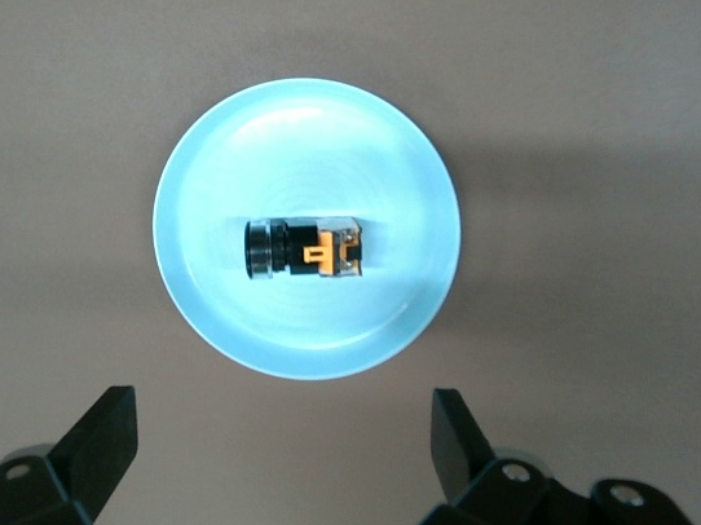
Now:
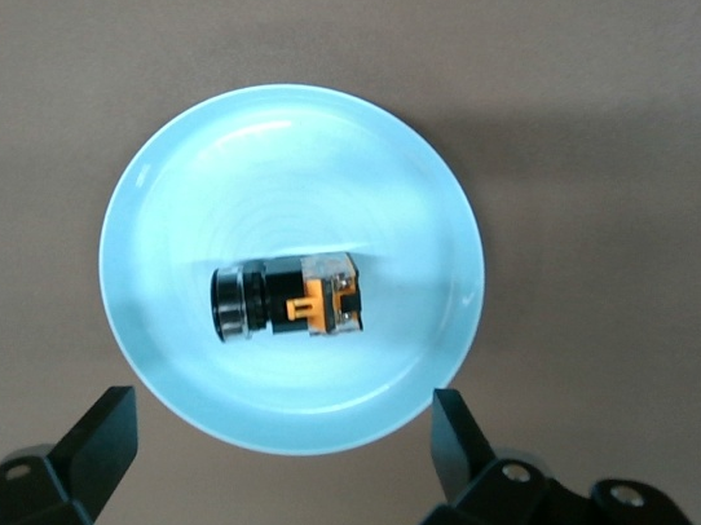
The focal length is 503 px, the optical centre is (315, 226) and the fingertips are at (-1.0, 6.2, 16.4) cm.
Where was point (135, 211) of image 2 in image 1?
[185, 171]
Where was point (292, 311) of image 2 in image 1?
[307, 255]
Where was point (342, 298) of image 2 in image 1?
[347, 248]
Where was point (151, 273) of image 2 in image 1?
[195, 224]
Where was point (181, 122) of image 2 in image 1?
[229, 103]
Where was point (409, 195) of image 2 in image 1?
[405, 175]
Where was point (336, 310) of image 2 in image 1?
[342, 258]
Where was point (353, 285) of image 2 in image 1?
[357, 239]
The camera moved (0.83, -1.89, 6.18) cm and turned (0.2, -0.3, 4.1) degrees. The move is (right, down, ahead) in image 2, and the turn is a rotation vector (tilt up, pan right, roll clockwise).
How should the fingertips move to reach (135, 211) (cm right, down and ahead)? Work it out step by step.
In image 1: (185, 171)
Lens distortion: small
With the camera's turn undone = (185, 171) rotated by (-0.2, 0.3, -4.1) degrees = (184, 182)
Parallax in x = 184 - 135 = 49 px
Pixels from centre = 184 - 315 = -131 px
Depth = (focal length * move right - pixels from centre * move ahead) / parallax = (503 * 0.83 - (-131) * 6.18) / 49 = (417.49 - (-809.58)) / 49 = 1227.07 / 49 = 25.0 cm
Right of the camera = (x - centre x) * depth / focal length = (135 - 315) * 25.0 / 503 = -8.9 cm
Down from the camera = (y - centre y) * depth / focal length = (211 - 226) * 25.0 / 503 = -0.7 cm
From the fingertips = (right, down, depth) - fingertips = (-8.9, -0.7, 25.0) - (-1.0, 6.2, 16.4) = (-7.9, -6.9, 8.6) cm
Is that point where the fingertips would close? no
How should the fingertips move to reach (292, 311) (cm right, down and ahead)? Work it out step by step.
In image 1: (307, 255)
Lens distortion: small
With the camera's turn undone = (307, 255) rotated by (-0.2, 0.3, -4.1) degrees = (312, 257)
Parallax in y = 257 - 311 = -54 px
Pixels from centre = 257 - 226 = 31 px
Depth = (focal length * move down - pixels from centre * move ahead) / parallax = (503 * (-1.89) - 31 * 6.18) / (-54) = (-950.67 - 191.58) / (-54) = -1142.25 / (-54) = 21.2 cm
Right of the camera = (x - centre x) * depth / focal length = (292 - 315) * 21.2 / 503 = -1.0 cm
Down from the camera = (y - centre y) * depth / focal length = (311 - 226) * 21.2 / 503 = 3.6 cm
From the fingertips = (right, down, depth) - fingertips = (-1.0, 3.6, 21.2) - (-1.0, 6.2, 16.4) = (0.0, -2.6, 4.8) cm
Is that point where the fingertips would close? no
